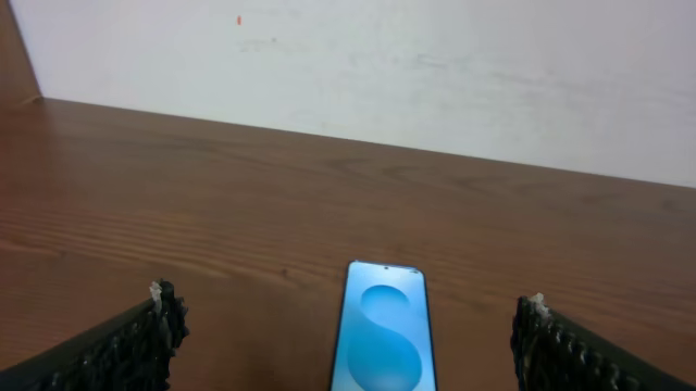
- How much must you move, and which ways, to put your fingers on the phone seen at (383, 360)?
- Estimate: 0.025 meters to the right, 0.150 meters down and 0.109 meters forward.
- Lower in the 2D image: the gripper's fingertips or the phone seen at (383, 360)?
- The phone seen at (383, 360) is lower in the 2D image.
